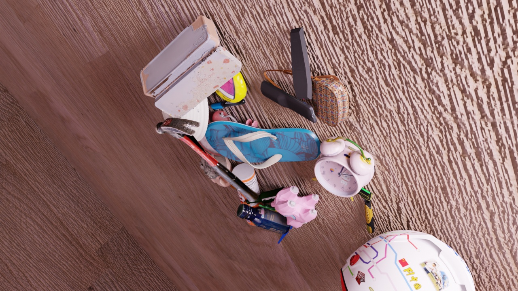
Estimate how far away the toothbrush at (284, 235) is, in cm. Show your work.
Opposite edges: (291, 226), (277, 243)
Physical span parallel to the image plane ≈ 6.9 cm
Span in the image = √((291 − 277)² + (243 − 226)²) = 22 px
Focal length ≈ 370 px
Distance = focal length × physical span ÷ span in the image = 370 × 6.9 ÷ 22 = 116.0 cm
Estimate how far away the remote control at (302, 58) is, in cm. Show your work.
Opposite edges: (297, 28), (304, 99)
Physical span parallel to the image plane ≈ 12.7 cm
Span in the image = √((304 − 297)² + (99 − 28)²) = 71 px
Distance = focal length × physical span ÷ span in the image = 370 × 12.7 ÷ 71 = 66.2 cm
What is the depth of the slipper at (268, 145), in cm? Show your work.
Opposite edges: (206, 138), (319, 150)
Physical span parallel to the image plane ≈ 26.2 cm
Span in the image = √((319 − 206)² + (150 − 138)²) = 114 px
Distance = focal length × physical span ÷ span in the image = 370 × 26.2 ÷ 114 = 85.0 cm
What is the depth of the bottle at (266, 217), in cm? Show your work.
Opposite edges: (237, 209), (290, 227)
Physical span parallel to the image plane ≈ 16.0 cm
Span in the image = √((290 − 237)² + (227 − 209)²) = 56 px
Distance = focal length × physical span ÷ span in the image = 370 × 16.0 ÷ 56 = 105.7 cm
